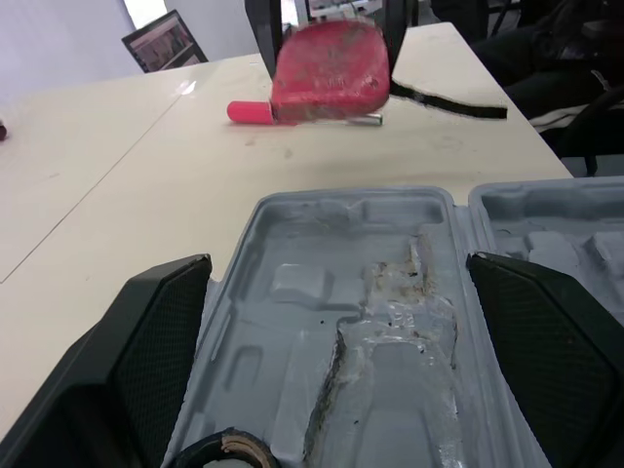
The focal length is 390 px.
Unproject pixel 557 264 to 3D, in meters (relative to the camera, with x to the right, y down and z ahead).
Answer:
(0.115, 0.014, 0.170)

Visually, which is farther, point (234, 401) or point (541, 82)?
point (541, 82)

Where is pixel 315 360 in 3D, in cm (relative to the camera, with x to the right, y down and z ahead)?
(0.4, 5.3, 16.1)

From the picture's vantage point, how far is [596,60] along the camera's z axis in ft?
2.637

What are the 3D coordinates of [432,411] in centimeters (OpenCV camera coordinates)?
(5.0, 7.0, 14.9)

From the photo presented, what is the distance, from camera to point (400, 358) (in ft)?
0.556

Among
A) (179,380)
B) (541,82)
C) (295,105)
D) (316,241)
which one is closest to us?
(179,380)

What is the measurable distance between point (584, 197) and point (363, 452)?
17.4 centimetres

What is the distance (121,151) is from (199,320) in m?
0.409

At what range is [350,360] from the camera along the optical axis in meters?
0.170

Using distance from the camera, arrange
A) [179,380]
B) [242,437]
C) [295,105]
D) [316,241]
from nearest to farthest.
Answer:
[179,380]
[242,437]
[295,105]
[316,241]

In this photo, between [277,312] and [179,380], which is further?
[277,312]

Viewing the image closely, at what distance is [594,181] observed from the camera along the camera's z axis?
0.655 ft

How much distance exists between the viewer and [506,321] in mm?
84

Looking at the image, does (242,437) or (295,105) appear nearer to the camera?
(242,437)

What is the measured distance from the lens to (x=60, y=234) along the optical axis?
32.4cm

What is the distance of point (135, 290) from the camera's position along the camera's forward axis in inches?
2.77

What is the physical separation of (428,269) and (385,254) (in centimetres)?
3.7

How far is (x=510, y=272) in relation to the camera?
0.082m

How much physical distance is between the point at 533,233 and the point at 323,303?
0.365 ft

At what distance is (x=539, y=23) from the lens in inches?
37.26

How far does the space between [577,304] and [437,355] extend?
0.358ft

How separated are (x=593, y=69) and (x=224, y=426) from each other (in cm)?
103.4
